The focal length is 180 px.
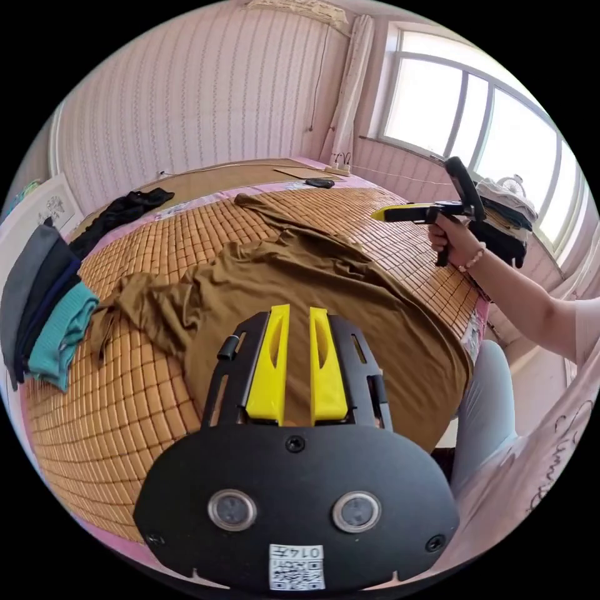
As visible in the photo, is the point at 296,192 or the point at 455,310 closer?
the point at 455,310

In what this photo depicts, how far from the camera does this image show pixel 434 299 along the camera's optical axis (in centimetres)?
38.3

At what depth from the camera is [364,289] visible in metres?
0.361

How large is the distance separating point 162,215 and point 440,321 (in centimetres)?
100.3

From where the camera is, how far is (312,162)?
4.397ft

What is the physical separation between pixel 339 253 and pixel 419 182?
62.20 inches

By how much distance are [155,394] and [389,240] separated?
0.718m

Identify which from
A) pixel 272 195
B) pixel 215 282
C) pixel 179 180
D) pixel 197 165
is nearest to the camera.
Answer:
pixel 215 282

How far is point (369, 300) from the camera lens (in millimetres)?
347

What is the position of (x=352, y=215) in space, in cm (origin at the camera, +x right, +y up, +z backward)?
(19.9, 35.9, -62.4)

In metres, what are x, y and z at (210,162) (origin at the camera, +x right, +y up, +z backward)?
(-0.841, 1.317, -1.157)

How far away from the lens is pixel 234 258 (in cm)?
38.6

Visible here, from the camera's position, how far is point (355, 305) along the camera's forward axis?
1.103 ft

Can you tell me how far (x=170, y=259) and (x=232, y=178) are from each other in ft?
2.669

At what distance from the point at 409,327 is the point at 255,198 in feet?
2.169

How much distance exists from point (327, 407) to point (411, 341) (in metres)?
0.311

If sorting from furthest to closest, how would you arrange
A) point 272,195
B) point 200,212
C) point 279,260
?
point 272,195
point 200,212
point 279,260

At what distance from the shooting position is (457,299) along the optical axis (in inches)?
15.70

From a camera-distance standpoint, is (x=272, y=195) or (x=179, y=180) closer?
(x=272, y=195)

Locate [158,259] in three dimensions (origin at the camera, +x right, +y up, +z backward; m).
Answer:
(-0.388, 0.127, -0.369)

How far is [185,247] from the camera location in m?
0.405

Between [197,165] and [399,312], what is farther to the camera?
[197,165]

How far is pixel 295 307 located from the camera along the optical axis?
31.9 cm
